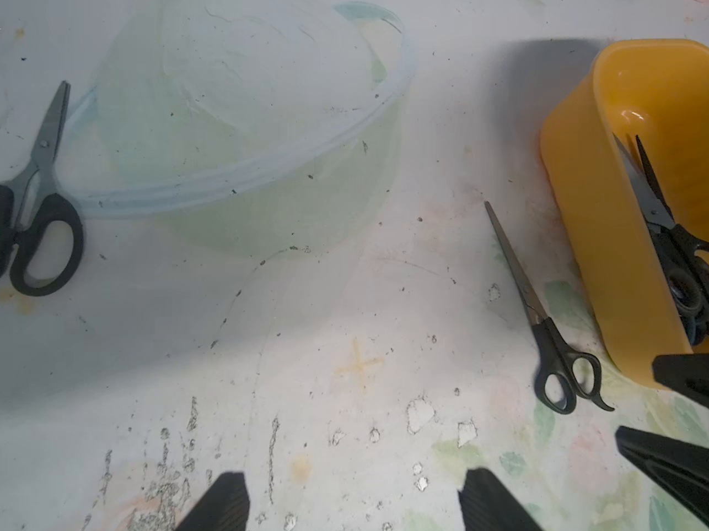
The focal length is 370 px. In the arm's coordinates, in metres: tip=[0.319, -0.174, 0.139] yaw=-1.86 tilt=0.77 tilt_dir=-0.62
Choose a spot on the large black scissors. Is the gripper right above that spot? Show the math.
Large black scissors: pixel (559, 357)
Going straight down, the gripper lands at: (289, 412)
Gap right in the picture: about 0.190 m
Gap up in the picture: about 0.027 m
Picture right, in the arm's axes = (cos(yaw), sin(yaw)) = (cos(-1.86), sin(-1.86)) = (-0.285, -0.958)
Picture up, in the arm's axes = (-sin(yaw), cos(yaw)) = (0.958, -0.285)
Move = gap right * picture right + gap up * picture up = 0.190 * (-0.285, -0.958) + 0.027 * (0.958, -0.285) = (-0.028, -0.190) m
New position = tip + move = (0.319, -0.174) + (-0.028, -0.190) = (0.291, -0.364) m
Length of the move = sqrt((-0.028)^2 + (-0.190)^2) = 0.192 m
Lined up (within 0.02 m)? 0.192 >= 0.02, so no
